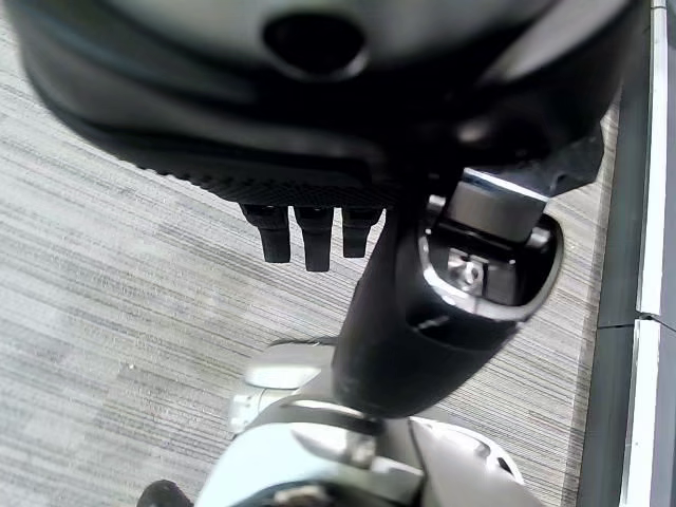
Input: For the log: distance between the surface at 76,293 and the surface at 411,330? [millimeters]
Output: about 636 mm
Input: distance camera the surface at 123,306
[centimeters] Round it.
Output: about 53 cm
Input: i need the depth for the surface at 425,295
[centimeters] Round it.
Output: about 6 cm
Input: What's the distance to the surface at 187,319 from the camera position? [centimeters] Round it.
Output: about 55 cm
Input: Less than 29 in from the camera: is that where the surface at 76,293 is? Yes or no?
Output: yes
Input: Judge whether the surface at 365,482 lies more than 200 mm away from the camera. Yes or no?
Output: no
